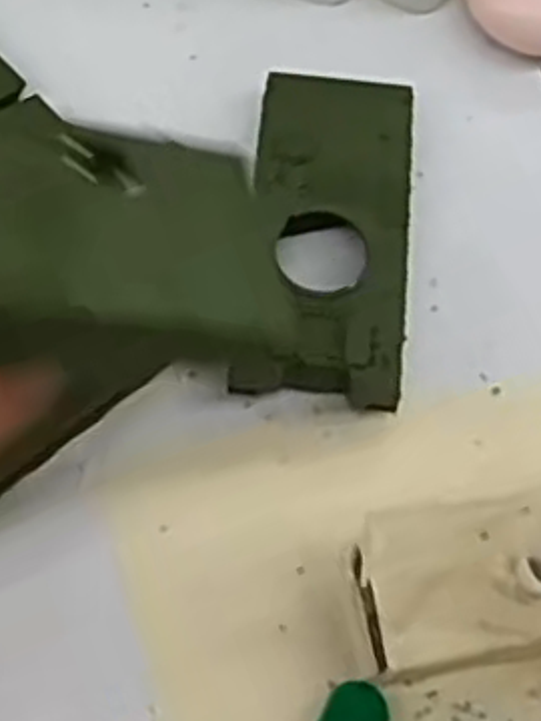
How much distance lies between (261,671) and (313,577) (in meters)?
0.027

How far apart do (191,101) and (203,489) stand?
0.404 feet

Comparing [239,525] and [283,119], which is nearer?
[239,525]

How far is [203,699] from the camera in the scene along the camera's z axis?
0.943ft

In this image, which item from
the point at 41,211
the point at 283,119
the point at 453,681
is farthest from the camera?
the point at 283,119

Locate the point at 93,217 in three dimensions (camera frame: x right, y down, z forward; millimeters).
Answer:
(-30, -24, 185)

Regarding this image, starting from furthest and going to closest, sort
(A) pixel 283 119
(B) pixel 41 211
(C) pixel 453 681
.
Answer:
(A) pixel 283 119 > (C) pixel 453 681 > (B) pixel 41 211

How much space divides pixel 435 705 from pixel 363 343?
92 mm

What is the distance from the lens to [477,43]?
0.363 metres

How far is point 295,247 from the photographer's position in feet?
1.031

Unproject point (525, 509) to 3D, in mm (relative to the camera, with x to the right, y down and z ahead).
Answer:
(61, 35, 278)

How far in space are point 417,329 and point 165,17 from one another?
0.136 metres

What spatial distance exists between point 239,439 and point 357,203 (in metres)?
0.075

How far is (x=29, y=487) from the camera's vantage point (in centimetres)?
31.3

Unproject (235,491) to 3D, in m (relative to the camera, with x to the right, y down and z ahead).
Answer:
(-0.010, 0.035, 0.308)

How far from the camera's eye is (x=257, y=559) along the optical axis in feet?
0.988

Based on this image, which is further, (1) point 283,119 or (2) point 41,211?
(1) point 283,119

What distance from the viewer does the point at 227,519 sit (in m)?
0.304

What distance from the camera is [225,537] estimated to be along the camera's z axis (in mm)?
303

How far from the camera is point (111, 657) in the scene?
0.290m

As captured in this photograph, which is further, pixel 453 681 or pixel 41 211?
pixel 453 681

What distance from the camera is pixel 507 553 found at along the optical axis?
0.892 ft

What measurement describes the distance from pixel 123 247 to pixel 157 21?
8.08 inches
